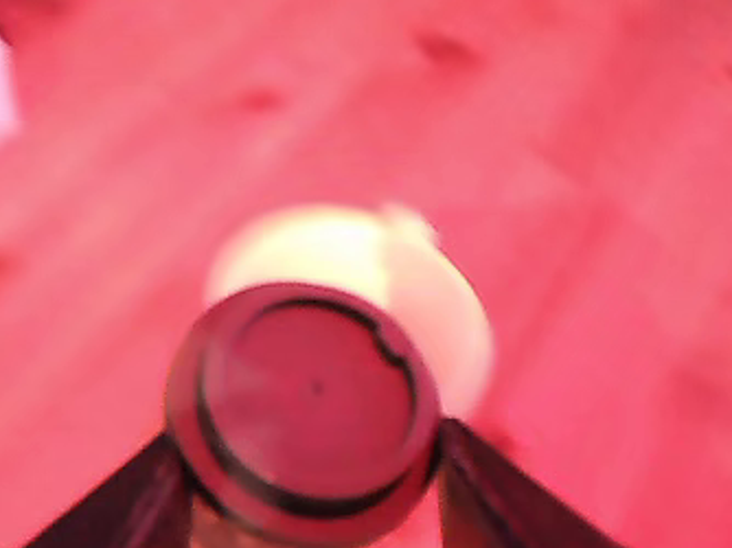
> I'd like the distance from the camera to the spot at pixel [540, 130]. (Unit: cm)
Looks like 48.6 centimetres.
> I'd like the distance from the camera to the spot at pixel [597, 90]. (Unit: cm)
Looks like 51.1 centimetres.
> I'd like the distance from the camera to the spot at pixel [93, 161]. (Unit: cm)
Looks like 42.2 centimetres.
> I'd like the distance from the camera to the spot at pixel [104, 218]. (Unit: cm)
Looks like 40.3 centimetres.
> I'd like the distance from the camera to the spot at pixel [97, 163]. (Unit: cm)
Looks like 42.2 centimetres.
